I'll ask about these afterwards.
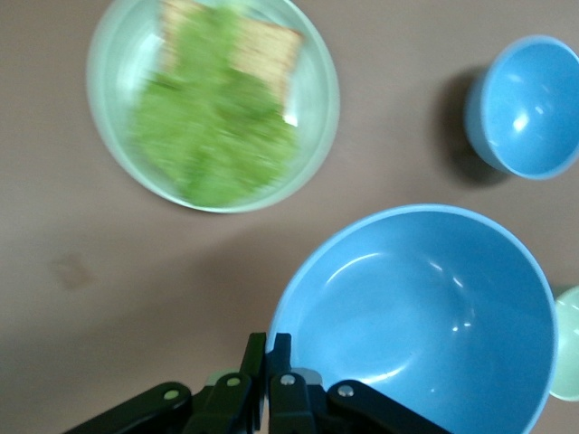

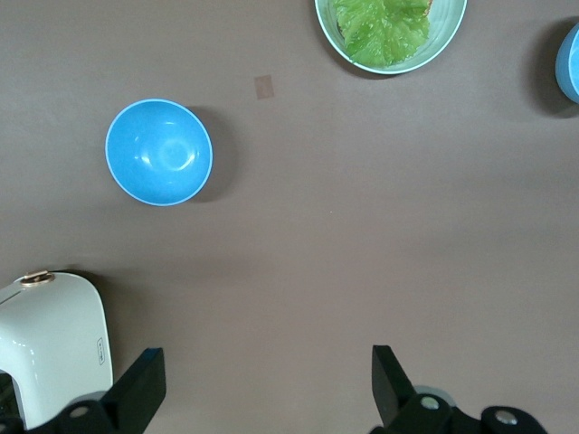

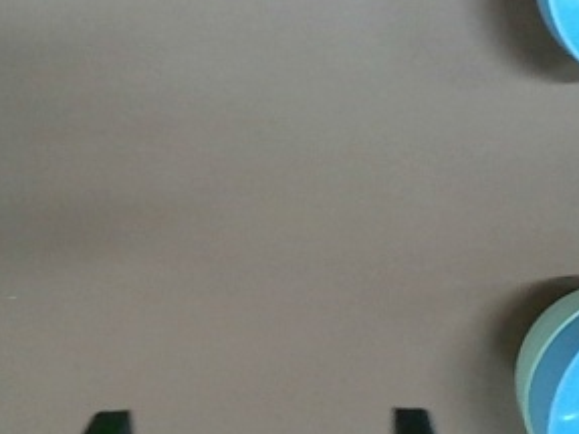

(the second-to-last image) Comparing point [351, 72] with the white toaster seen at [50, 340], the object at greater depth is point [351, 72].
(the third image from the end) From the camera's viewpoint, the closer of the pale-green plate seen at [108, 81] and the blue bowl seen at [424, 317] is the blue bowl.
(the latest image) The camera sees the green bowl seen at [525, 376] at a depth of 51.2 centimeters.
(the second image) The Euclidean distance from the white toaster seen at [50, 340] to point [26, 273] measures 16.7 centimeters.
